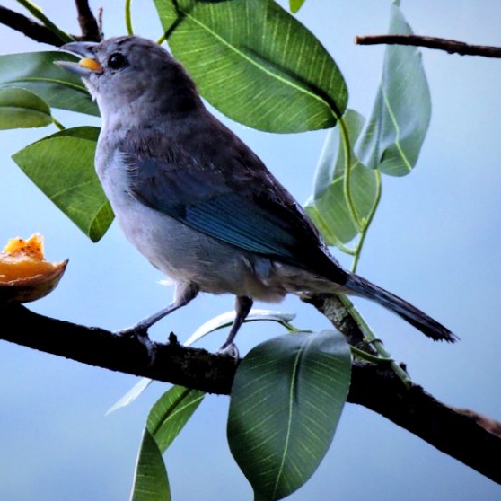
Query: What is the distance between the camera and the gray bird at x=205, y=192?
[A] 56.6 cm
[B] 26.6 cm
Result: A
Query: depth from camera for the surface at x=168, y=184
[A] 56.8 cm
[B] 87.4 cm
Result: A
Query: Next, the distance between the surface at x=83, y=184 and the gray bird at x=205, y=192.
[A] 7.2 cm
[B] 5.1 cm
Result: B
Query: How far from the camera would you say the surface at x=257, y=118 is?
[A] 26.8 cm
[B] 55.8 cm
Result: B
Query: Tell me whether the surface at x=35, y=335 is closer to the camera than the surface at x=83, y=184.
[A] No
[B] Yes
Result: B
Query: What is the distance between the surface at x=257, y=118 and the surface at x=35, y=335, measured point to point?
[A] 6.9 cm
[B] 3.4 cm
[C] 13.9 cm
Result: C
